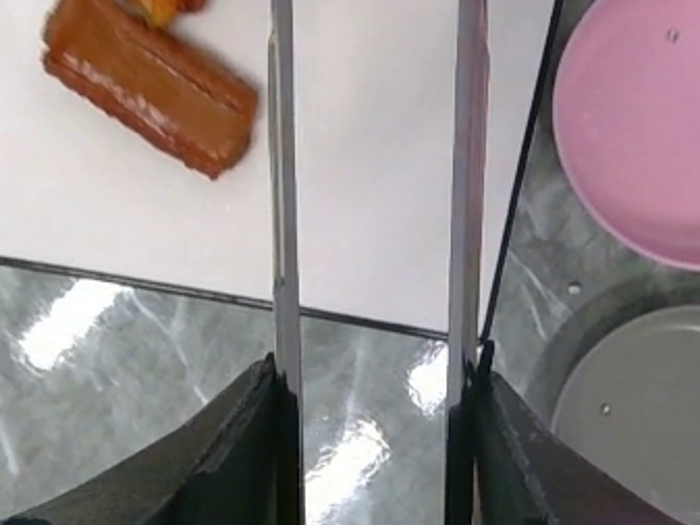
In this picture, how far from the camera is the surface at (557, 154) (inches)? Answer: 12.0 in from the camera.
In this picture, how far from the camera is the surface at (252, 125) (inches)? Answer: 11.4 in from the camera.
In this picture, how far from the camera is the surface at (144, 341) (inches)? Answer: 12.4 in from the camera.
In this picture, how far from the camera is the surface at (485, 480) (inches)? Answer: 4.4 in from the camera.
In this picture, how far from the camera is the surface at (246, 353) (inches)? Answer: 12.5 in from the camera.
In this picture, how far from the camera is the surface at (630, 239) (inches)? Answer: 10.9 in from the camera.
